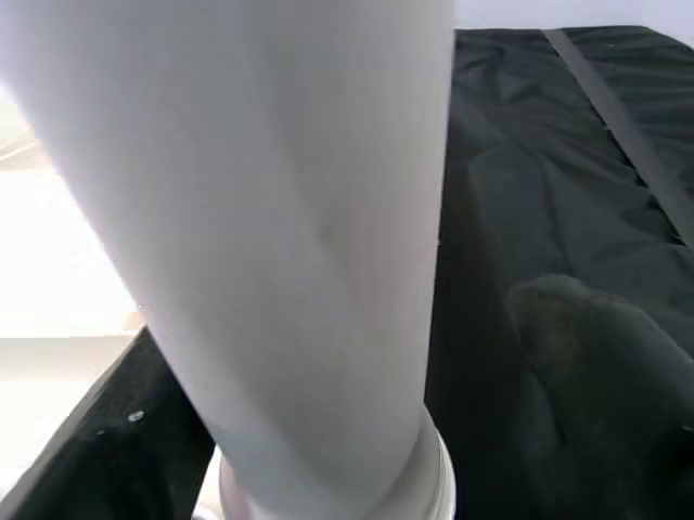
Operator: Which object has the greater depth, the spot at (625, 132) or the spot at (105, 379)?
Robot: spot at (625, 132)
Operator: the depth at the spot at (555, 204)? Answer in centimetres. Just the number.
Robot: 26.1
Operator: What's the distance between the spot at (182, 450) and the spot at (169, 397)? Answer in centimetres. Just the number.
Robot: 0.8
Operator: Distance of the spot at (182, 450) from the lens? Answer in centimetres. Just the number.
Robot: 6.3
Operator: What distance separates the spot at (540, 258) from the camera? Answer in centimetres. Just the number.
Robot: 22.2
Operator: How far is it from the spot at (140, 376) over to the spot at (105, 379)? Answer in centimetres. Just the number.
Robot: 0.5
